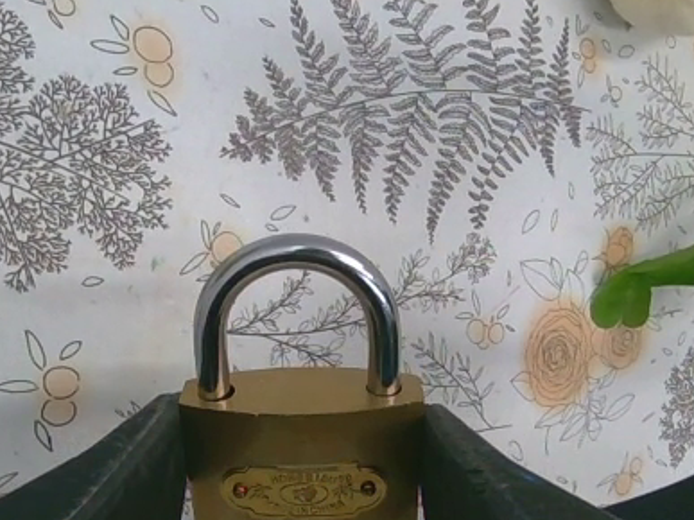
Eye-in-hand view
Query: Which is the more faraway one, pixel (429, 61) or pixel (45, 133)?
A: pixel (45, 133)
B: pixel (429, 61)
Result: B
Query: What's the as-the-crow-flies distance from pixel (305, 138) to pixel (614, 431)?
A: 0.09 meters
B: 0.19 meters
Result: B
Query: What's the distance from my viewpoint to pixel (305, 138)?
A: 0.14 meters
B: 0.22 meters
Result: B
